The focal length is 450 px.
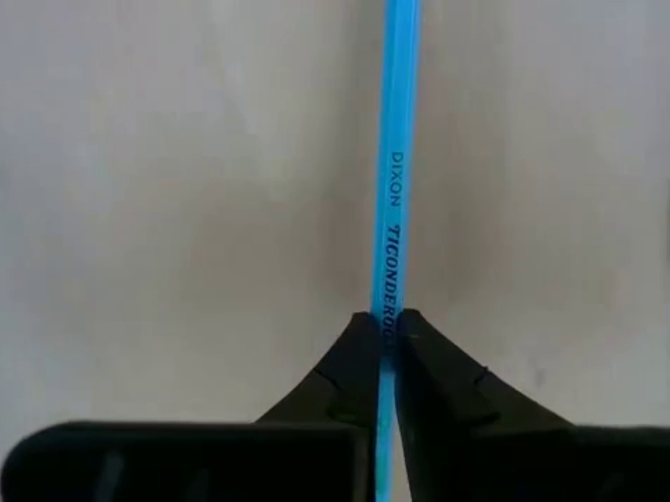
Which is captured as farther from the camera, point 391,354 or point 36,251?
point 36,251

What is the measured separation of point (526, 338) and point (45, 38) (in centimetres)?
14.0

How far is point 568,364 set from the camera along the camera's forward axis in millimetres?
119

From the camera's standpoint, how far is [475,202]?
110 mm

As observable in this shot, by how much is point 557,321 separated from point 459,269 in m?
0.029

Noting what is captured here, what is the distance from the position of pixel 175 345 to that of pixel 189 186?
0.148 feet

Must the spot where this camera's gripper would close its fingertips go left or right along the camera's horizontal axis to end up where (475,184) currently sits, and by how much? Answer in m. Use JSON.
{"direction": "right", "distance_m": 0.022}

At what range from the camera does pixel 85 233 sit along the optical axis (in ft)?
0.393

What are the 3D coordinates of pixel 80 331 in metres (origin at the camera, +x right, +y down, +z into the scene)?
(-0.072, 0.023, 0.128)

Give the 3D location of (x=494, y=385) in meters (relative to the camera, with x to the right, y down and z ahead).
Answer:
(0.025, 0.021, 0.069)

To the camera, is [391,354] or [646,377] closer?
[391,354]

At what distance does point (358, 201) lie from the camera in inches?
4.40

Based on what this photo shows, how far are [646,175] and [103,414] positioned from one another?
16.1 centimetres

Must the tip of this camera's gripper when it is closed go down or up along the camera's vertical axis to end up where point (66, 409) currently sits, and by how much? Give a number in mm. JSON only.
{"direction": "down", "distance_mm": 28}

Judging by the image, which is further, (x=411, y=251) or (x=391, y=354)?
(x=411, y=251)

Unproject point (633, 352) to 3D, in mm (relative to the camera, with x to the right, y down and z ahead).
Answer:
(79, 27, 117)

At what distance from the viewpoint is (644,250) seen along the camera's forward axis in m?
0.109

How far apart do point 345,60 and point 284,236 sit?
0.146 ft

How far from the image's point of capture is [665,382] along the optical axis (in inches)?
4.66

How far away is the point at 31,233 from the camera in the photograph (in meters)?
0.121

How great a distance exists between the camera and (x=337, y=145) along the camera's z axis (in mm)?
109

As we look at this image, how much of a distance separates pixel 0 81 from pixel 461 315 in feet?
0.424

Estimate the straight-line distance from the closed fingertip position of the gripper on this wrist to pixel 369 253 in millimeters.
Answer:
21

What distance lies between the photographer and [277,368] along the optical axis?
12.6cm

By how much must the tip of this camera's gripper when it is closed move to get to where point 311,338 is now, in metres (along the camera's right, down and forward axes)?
(-0.018, 0.004, 0.014)
